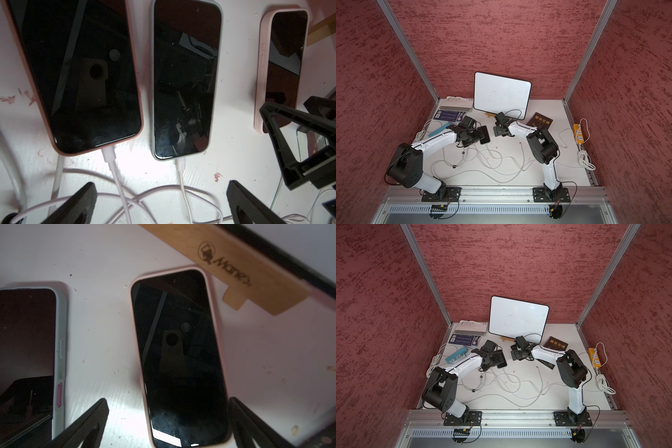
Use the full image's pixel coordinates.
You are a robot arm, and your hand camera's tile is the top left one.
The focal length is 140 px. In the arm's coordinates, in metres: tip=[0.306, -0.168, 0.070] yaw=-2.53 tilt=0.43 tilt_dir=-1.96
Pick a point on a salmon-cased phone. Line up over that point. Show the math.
Salmon-cased phone: at (78, 63)
Going straight down, the gripper lands at: (142, 146)
Gap right in the image ≈ -0.048 m
Gap up in the image ≈ 0.080 m
Image right, in the arm's axes = (cos(yaw), sin(yaw)) = (cos(-2.53), sin(-2.53)) = (-0.819, -0.574)
Image up, in the arm's axes = (-sin(yaw), cos(yaw)) = (0.574, -0.819)
Move = gap right × image right + gap up × image up = -0.048 × (-0.819, -0.574) + 0.080 × (0.574, -0.819) = (0.085, -0.038) m
New position = tip + move = (0.306, -0.168) + (0.085, -0.038) = (0.391, -0.206) m
Distance to move = √(0.085² + (-0.038)²) = 0.093 m
Lined up to begin with (within 0.02 m)? 0.093 ≥ 0.02, so no
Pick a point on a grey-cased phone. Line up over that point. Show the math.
Grey-cased phone: at (185, 74)
Going straight down, the gripper lands at: (142, 146)
Gap right in the image ≈ 0.047 m
Gap up in the image ≈ 0.072 m
Image right, in the arm's axes = (cos(yaw), sin(yaw)) = (cos(-2.53), sin(-2.53)) = (-0.819, -0.574)
Image up, in the arm's axes = (-sin(yaw), cos(yaw)) = (0.574, -0.819)
Move = gap right × image right + gap up × image up = 0.047 × (-0.819, -0.574) + 0.072 × (0.574, -0.819) = (0.003, -0.086) m
New position = tip + move = (0.306, -0.168) + (0.003, -0.086) = (0.309, -0.254) m
Distance to move = √(0.003² + (-0.086)²) = 0.086 m
Lined up to begin with (within 0.02 m)? 0.086 ≥ 0.02, so no
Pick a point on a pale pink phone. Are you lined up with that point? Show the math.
Pale pink phone: at (282, 63)
Going straight down, the gripper lands at: (142, 146)
Gap right in the image ≈ 0.193 m
Gap up in the image ≈ 0.084 m
Image right, in the arm's axes = (cos(yaw), sin(yaw)) = (cos(-2.53), sin(-2.53)) = (-0.819, -0.574)
Image up, in the arm's axes = (-sin(yaw), cos(yaw)) = (0.574, -0.819)
Move = gap right × image right + gap up × image up = 0.193 × (-0.819, -0.574) + 0.084 × (0.574, -0.819) = (-0.110, -0.180) m
New position = tip + move = (0.306, -0.168) + (-0.110, -0.180) = (0.196, -0.348) m
Distance to move = √((-0.110)² + (-0.180)²) = 0.211 m
Lined up (within 0.02 m)? 0.211 ≥ 0.02, so no
